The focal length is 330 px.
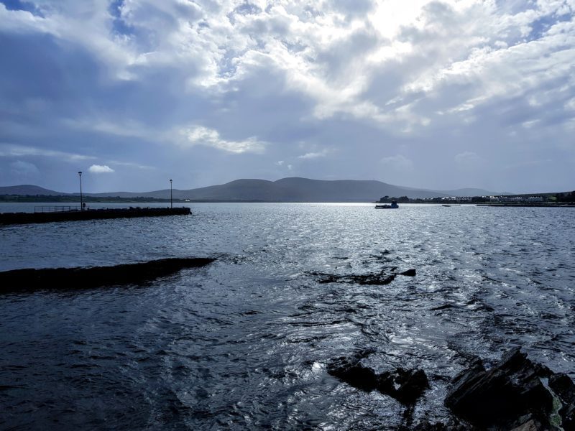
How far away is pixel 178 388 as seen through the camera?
10.0 meters

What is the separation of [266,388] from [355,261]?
79.3 feet

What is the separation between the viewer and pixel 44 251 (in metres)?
38.3

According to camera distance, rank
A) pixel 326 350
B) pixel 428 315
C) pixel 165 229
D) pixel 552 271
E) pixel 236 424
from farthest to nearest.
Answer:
1. pixel 165 229
2. pixel 552 271
3. pixel 428 315
4. pixel 326 350
5. pixel 236 424

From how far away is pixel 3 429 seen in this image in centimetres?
796

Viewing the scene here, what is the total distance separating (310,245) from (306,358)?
35076mm

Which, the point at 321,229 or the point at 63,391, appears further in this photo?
the point at 321,229

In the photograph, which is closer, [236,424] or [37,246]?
[236,424]

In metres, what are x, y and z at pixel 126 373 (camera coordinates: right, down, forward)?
(-5.42, 5.32, 10.96)

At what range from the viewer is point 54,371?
11.0 meters

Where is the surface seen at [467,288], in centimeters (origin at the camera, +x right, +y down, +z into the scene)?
(1227, 497, 2214)

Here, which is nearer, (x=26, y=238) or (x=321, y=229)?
(x=26, y=238)

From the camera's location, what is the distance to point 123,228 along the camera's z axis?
7225 cm

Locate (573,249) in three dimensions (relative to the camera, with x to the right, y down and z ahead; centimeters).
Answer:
(3629, 434, 4128)

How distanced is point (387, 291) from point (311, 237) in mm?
36809

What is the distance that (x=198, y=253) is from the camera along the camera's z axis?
123ft

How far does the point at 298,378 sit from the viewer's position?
34.7ft

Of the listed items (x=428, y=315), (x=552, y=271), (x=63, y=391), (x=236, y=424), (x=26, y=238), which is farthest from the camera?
(x=26, y=238)

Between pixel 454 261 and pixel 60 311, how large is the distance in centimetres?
3333

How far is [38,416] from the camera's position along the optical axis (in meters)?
8.55

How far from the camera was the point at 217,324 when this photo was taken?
51.4 feet

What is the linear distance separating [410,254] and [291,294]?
21984mm

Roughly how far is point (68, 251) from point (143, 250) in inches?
331
